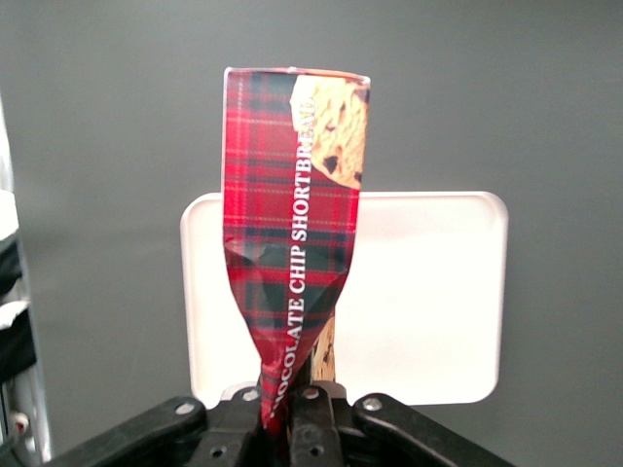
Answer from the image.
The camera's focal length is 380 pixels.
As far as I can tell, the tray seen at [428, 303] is 443 mm from the camera.
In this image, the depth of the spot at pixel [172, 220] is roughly 424 mm.
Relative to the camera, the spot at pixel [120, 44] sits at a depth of 397 mm.
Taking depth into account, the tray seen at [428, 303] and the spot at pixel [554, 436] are 243 mm apart.
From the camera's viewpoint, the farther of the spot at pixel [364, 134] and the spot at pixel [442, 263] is the spot at pixel [442, 263].
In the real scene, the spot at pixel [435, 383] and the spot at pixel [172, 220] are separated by 366 mm, point to point.
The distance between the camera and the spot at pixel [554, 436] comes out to 473 mm.
